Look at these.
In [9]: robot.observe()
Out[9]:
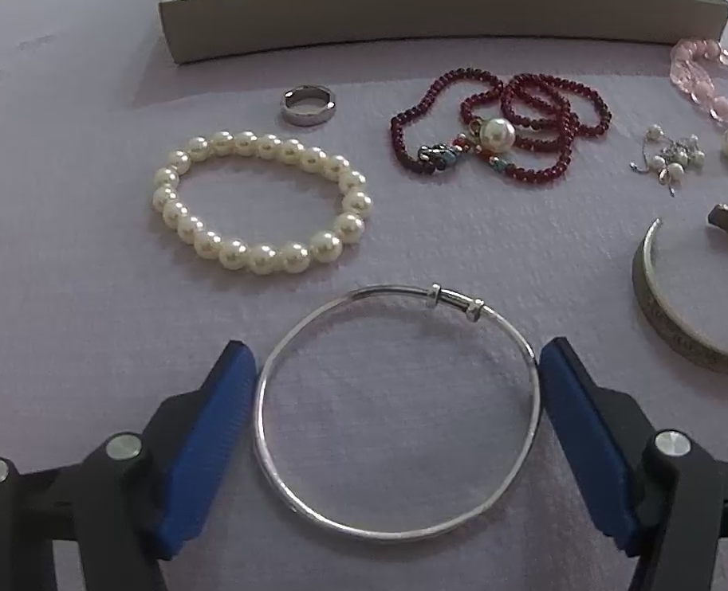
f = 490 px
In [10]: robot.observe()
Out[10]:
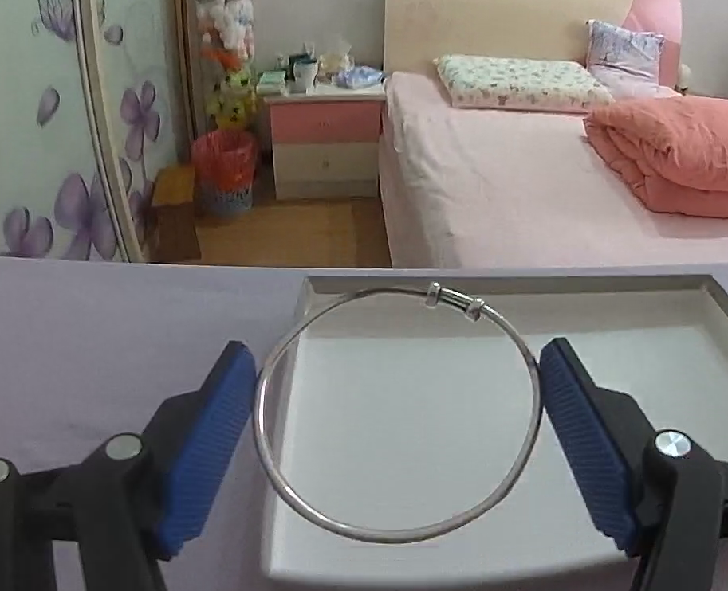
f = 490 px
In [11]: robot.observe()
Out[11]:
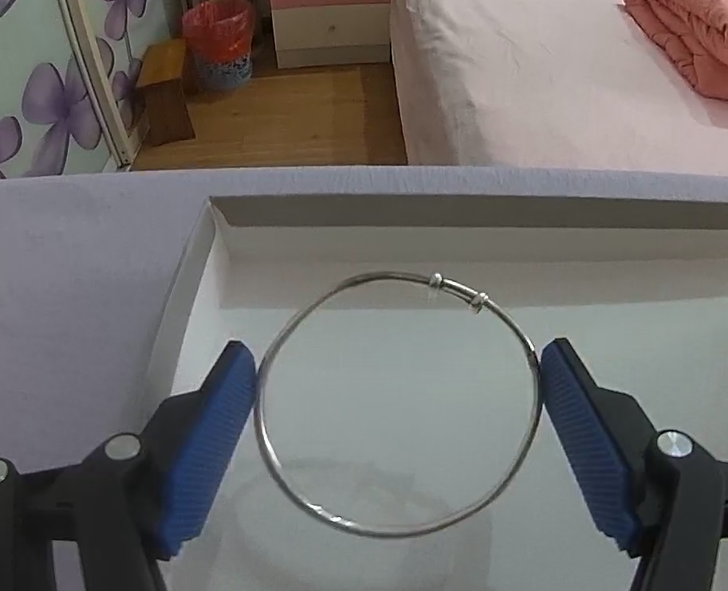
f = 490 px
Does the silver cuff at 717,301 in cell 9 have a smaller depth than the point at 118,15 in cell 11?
yes

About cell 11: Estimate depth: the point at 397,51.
133.2 centimetres

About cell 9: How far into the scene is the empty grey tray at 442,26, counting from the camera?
20.7 centimetres

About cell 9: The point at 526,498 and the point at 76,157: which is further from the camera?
the point at 76,157

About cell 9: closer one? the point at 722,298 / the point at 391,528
the point at 391,528

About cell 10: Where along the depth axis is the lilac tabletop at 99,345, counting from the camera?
32.0 centimetres

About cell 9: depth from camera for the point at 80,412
12.0 centimetres

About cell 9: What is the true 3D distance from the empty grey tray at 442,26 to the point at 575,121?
8.5 centimetres

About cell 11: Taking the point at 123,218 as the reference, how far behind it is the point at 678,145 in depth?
50.6 centimetres

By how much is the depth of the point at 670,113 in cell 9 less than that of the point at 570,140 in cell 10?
123.5 centimetres

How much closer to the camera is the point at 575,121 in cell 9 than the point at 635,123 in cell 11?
58.4 centimetres

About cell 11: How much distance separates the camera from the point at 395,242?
17.8 centimetres

